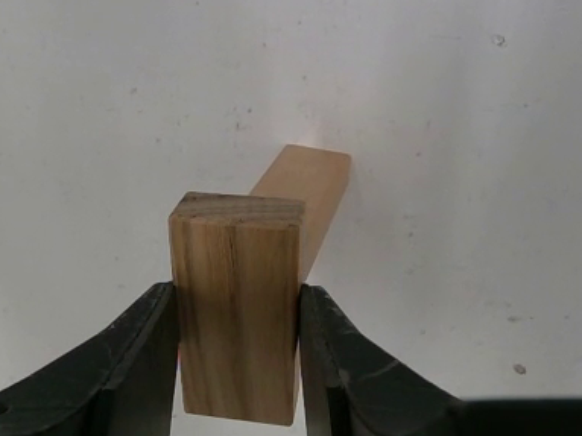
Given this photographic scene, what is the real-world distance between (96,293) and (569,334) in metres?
0.205

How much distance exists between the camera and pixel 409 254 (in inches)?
8.95

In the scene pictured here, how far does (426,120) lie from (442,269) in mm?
59

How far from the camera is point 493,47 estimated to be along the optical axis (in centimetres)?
18.8

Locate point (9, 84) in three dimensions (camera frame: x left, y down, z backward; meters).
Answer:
(0.116, -0.055, -0.239)

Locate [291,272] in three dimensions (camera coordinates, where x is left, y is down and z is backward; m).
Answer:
(0.000, 0.012, -0.130)

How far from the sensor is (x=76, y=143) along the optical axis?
244 millimetres

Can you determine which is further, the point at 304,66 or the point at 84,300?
the point at 84,300

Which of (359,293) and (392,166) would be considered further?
(359,293)

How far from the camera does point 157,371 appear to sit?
4.53 inches

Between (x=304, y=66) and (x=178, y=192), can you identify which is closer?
(x=304, y=66)

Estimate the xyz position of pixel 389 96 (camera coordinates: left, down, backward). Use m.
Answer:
(-0.033, -0.041, -0.203)

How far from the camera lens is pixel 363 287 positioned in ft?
0.786

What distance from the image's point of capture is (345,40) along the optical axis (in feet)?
0.649

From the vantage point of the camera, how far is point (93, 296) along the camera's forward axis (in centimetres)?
28.1

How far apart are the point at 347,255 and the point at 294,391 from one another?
9.5cm

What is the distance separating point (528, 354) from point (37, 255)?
221mm

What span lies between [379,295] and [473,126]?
77mm

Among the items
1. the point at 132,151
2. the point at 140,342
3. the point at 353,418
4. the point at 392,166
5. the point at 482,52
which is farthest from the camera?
the point at 132,151

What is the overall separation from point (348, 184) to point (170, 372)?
113 millimetres

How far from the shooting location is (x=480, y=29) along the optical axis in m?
0.186

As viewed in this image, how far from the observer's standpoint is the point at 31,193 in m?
0.263

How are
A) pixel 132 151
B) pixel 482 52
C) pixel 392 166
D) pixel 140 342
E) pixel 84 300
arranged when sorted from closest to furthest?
1. pixel 140 342
2. pixel 482 52
3. pixel 392 166
4. pixel 132 151
5. pixel 84 300
